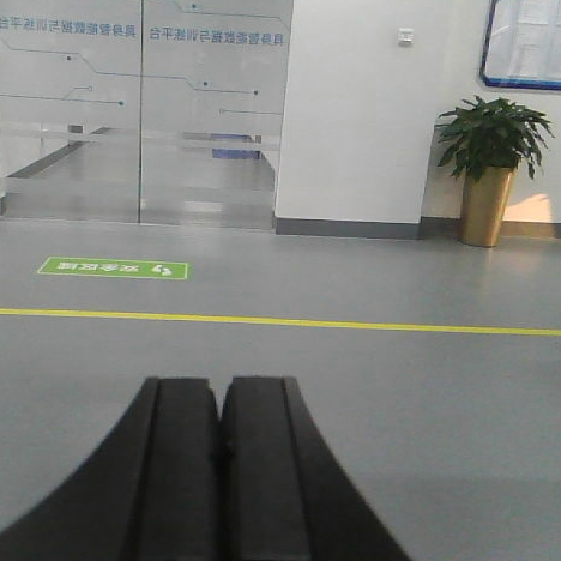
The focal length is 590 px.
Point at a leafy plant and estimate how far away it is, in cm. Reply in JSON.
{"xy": [490, 134], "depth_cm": 355.6}
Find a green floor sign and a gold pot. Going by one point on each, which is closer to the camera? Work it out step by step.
Green floor sign: at (61, 266), depth ≈ 302.9 cm
Gold pot: at (484, 195), depth ≈ 376.8 cm
Comparison: 302.9 < 376.8
Closer: green floor sign
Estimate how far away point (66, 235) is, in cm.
356.8
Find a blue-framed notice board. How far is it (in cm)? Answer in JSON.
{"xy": [547, 32], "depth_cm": 378.1}
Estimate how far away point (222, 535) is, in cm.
9.4
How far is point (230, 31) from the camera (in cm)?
358.5
